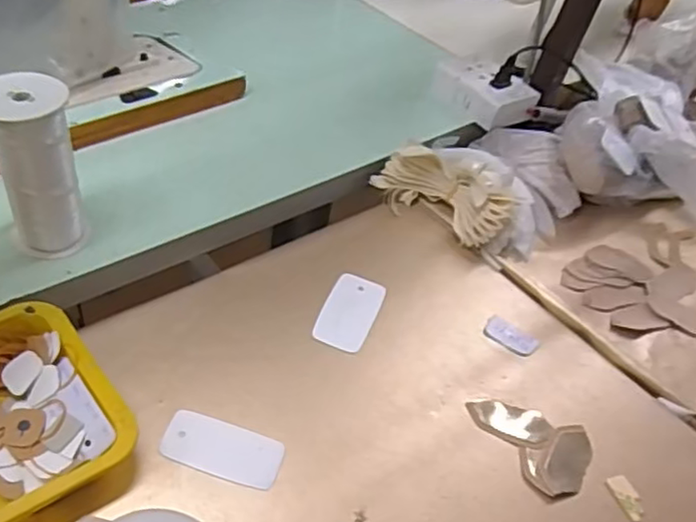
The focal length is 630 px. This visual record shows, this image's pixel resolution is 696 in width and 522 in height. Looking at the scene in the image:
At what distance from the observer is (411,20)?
3.613 ft

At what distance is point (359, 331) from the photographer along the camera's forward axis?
64.4 cm

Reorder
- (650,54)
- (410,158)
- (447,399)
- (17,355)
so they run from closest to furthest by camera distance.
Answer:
(17,355), (447,399), (410,158), (650,54)

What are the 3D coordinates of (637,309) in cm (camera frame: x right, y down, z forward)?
(29.3, 5.9, 73.2)

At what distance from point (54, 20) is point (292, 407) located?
1.835 feet

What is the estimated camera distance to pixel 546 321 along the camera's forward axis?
0.709 m

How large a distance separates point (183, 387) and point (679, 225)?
62.7cm

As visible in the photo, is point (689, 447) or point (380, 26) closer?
point (689, 447)

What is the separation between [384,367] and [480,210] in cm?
23.5

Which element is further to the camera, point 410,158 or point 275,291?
point 410,158

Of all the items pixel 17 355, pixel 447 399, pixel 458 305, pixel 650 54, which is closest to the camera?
pixel 17 355

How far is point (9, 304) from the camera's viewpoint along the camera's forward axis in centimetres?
54.6

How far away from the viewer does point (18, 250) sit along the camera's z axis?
24.11 inches

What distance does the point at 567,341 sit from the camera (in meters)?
0.695

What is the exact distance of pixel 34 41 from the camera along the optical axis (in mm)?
744

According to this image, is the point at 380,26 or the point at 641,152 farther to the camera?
the point at 380,26

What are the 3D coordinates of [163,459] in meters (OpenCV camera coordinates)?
(-0.156, 0.170, 0.500)

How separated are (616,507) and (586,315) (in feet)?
0.726

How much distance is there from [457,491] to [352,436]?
0.323 feet

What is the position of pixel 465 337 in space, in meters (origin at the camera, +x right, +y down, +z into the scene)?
(0.113, 0.082, 0.668)

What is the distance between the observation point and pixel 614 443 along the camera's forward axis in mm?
606

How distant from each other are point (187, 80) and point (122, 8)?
121 millimetres

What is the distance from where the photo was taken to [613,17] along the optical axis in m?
1.133
